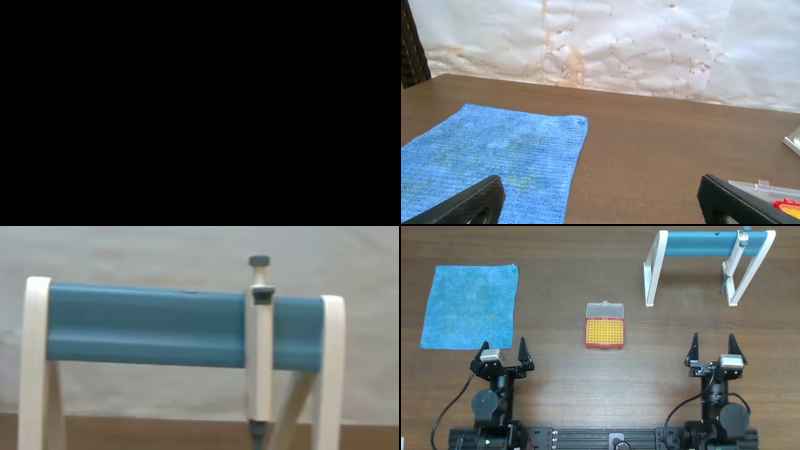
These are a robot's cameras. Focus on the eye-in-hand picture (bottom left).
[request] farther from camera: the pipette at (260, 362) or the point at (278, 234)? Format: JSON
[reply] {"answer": "point at (278, 234)"}
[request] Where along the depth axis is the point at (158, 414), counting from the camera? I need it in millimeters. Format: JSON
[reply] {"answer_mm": 684}
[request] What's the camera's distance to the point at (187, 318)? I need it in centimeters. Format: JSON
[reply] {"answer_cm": 35.4}
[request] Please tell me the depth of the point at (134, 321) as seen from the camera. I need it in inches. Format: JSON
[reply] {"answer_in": 13.6}
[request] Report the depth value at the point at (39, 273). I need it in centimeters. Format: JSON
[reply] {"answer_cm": 59.8}
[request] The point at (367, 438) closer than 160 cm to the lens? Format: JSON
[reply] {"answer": true}
